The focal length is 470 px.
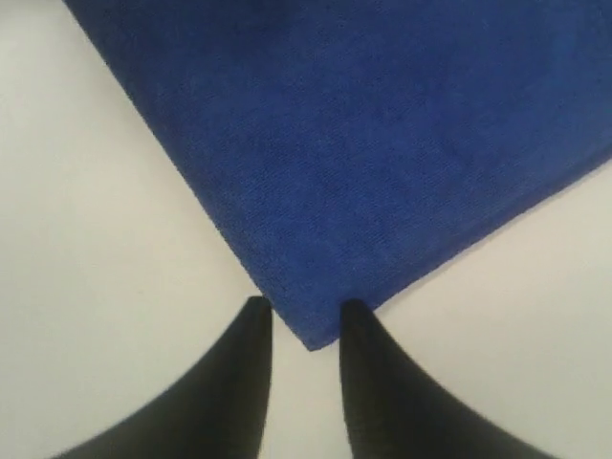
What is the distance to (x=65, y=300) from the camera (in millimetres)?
183

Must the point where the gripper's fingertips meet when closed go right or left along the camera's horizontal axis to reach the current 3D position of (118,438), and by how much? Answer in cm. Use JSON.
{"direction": "left", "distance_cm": 2.4}

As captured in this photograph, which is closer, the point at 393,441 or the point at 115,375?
the point at 393,441

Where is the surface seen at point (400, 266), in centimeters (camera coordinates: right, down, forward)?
(3.7, 2.2, 18.3)

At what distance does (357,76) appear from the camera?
17.8 cm

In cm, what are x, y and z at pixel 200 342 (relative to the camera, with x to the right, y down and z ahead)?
(-4.1, 5.3, 18.6)

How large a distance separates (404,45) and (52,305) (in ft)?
0.546

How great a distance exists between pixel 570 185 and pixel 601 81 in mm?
40

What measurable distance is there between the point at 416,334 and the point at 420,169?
0.065m

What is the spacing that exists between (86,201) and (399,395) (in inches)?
5.82

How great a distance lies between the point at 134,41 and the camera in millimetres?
172

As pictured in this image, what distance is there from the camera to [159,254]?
183mm

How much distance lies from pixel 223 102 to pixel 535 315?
14.8cm

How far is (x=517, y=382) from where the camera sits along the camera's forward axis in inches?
7.52

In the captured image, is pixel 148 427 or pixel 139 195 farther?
pixel 139 195

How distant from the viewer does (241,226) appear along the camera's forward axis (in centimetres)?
17.9

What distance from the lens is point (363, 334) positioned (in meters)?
0.096

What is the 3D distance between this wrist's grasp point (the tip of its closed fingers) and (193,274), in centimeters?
7.7

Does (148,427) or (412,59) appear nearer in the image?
(148,427)

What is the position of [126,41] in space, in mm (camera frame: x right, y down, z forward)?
(-65, -61, 172)

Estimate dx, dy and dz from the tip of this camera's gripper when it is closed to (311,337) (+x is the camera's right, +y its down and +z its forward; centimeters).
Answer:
(0.3, 1.8, 6.3)

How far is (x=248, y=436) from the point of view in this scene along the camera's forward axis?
0.255 feet

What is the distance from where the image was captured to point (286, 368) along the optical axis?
0.616 ft

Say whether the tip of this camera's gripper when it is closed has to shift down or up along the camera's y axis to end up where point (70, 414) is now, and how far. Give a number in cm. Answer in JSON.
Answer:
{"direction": "down", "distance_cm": 4.8}
